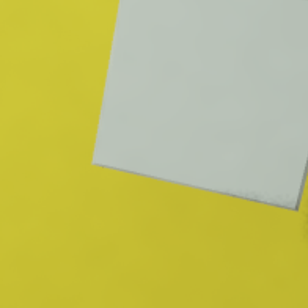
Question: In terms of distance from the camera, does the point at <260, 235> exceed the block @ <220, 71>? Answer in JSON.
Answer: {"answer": true}

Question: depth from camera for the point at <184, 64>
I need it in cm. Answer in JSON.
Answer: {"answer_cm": 22.9}

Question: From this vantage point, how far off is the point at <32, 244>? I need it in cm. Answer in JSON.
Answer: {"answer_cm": 31.3}

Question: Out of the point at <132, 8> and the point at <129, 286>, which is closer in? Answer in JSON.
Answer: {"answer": "point at <132, 8>"}

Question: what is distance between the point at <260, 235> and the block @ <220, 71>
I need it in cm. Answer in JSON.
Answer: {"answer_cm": 8.7}

